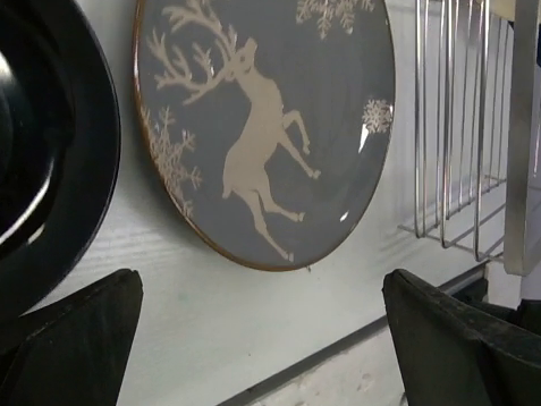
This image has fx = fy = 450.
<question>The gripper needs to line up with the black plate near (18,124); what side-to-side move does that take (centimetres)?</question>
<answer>Left: 8.9 cm</answer>
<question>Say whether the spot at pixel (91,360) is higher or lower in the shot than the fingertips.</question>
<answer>Lower</answer>
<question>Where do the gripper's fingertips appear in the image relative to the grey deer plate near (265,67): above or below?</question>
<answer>Below</answer>
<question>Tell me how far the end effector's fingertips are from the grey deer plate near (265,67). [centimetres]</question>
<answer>14.5 cm</answer>
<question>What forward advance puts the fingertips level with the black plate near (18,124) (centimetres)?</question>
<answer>4.8 cm</answer>
